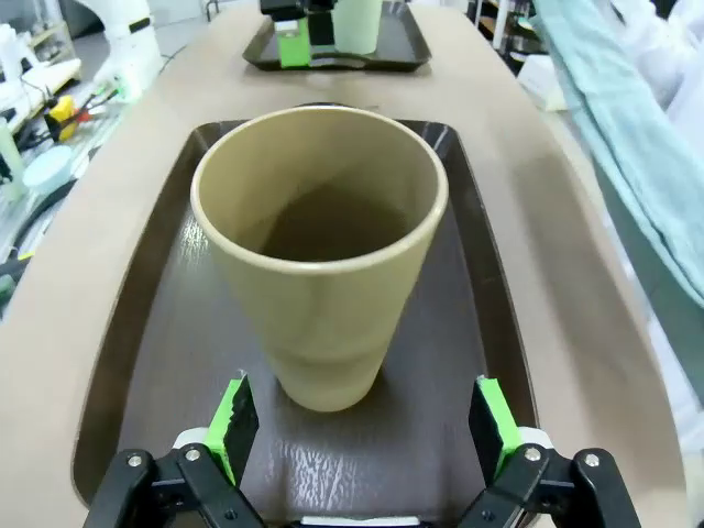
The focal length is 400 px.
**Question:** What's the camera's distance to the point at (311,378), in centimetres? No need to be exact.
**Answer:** I'd estimate 18 centimetres.

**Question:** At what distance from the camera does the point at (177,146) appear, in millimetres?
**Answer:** Roughly 421 millimetres.

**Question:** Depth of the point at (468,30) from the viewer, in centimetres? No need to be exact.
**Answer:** About 71 centimetres from the camera.

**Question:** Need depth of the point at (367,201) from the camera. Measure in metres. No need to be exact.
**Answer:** I'd estimate 0.18 metres.

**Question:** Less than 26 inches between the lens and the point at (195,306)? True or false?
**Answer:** True

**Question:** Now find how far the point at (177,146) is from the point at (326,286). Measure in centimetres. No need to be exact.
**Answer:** roughly 40 centimetres

